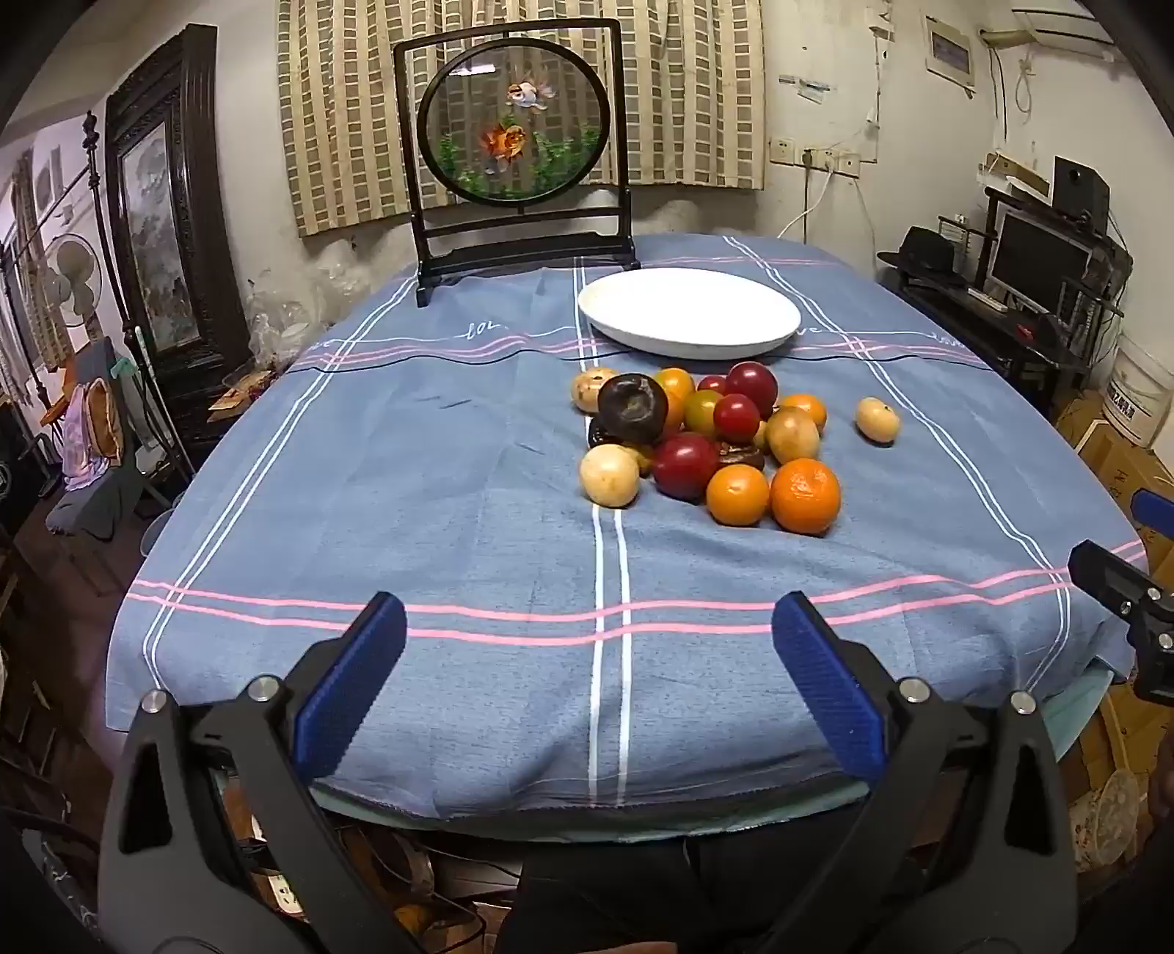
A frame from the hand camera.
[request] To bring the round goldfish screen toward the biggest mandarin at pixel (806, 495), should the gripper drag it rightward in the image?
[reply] Yes.
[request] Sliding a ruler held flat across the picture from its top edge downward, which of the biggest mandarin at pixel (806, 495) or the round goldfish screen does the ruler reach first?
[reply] The round goldfish screen.
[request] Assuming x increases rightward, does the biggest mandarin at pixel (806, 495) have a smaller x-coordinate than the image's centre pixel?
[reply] No.
